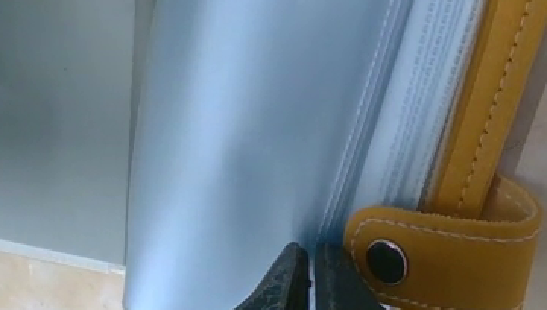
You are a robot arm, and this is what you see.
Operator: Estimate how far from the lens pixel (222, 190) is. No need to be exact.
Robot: 14 cm
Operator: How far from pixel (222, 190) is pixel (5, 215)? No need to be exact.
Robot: 7 cm
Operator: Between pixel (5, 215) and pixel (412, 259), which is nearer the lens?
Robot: Pixel (412, 259)
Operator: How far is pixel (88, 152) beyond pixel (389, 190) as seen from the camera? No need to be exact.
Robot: 3 cm
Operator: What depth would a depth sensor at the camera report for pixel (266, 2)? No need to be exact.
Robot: 13 cm
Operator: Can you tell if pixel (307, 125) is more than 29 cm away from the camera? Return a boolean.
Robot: False
